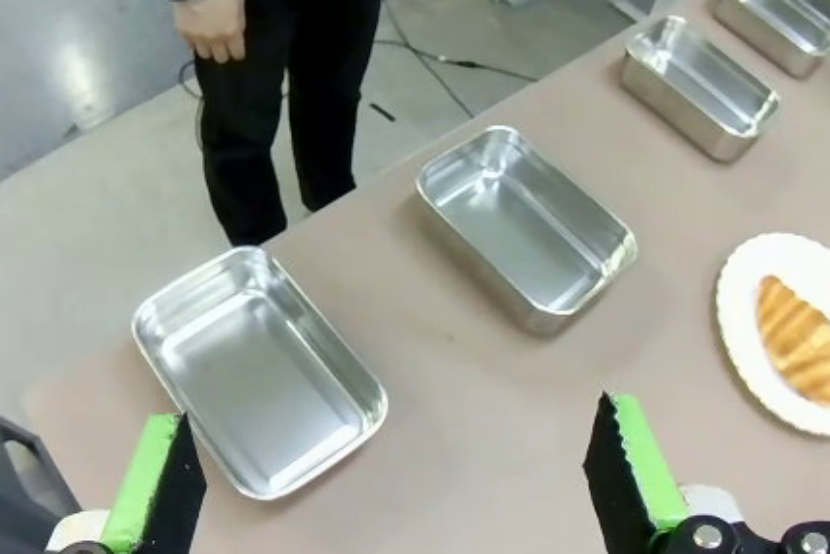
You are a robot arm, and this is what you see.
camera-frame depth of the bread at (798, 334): 54.0 centimeters
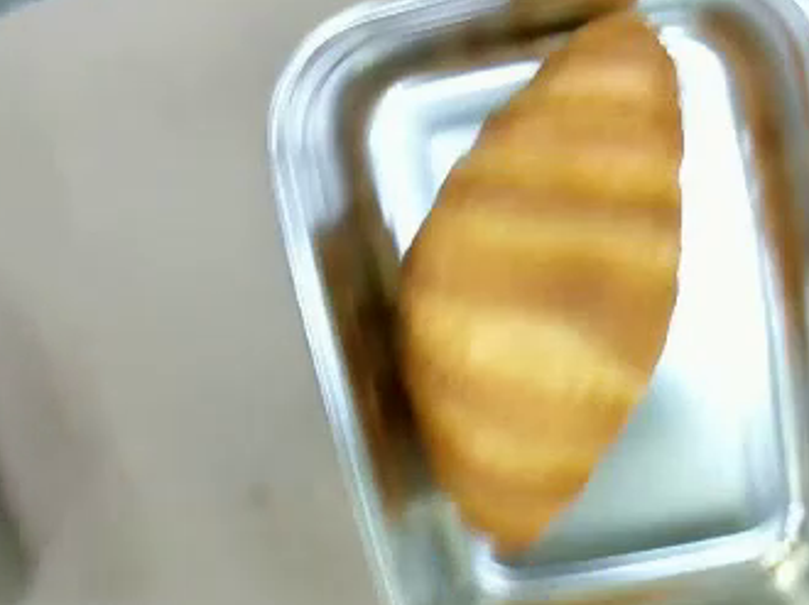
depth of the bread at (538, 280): 20.5 centimeters
